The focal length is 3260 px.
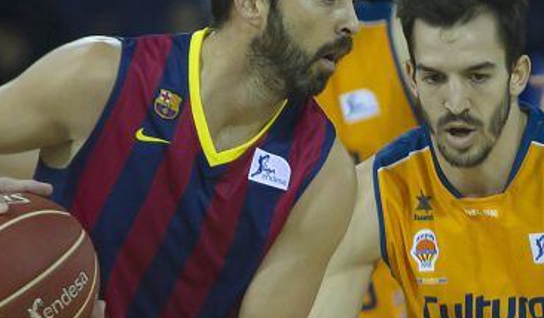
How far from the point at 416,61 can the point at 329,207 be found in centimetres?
66

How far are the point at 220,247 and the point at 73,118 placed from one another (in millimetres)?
496

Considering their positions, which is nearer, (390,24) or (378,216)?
(378,216)

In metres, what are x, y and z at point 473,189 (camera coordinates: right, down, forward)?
(0.52, 0.08, 8.33)

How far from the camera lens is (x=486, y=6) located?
328 inches

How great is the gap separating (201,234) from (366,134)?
2.15m

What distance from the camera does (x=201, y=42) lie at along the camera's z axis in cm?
806

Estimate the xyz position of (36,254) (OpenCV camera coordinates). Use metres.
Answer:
(-0.51, 0.21, 7.00)

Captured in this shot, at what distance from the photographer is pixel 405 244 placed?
837 centimetres

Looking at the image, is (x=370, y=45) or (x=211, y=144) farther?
(x=370, y=45)

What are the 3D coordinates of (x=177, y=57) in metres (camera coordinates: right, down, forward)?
(-0.23, -0.25, 7.96)

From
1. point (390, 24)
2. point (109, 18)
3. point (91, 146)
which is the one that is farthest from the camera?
point (109, 18)

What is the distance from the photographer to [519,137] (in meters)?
8.36

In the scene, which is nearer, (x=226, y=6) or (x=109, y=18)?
(x=226, y=6)

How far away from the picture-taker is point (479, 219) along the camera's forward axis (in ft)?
27.1

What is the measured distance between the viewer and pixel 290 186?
310 inches

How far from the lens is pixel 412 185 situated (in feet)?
27.6

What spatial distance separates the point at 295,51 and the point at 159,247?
57 cm

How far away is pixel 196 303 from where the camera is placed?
7.89 m

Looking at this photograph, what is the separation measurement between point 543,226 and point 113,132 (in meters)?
1.18

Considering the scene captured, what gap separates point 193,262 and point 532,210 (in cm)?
94

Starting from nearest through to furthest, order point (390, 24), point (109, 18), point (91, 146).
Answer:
point (91, 146) < point (390, 24) < point (109, 18)

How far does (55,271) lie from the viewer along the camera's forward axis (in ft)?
23.0
